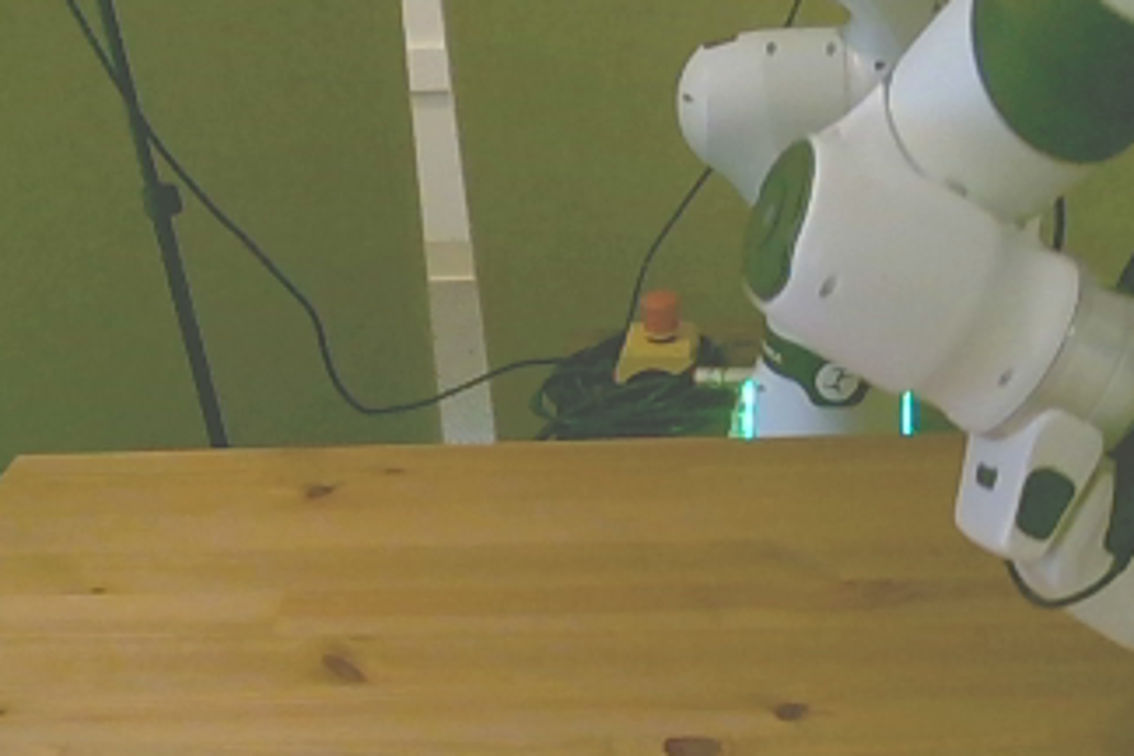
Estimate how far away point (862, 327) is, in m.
0.570
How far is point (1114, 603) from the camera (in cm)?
62.4
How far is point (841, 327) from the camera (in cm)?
57.3
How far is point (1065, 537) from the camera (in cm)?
60.6
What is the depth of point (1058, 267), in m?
0.581
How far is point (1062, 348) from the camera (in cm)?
57.1
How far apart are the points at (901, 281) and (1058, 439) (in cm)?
9.9
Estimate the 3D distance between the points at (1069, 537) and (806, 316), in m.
0.154
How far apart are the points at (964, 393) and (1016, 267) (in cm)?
5.6
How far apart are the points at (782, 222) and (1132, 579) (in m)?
0.230
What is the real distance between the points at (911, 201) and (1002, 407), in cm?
9.6
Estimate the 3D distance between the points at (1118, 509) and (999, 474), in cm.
5.7
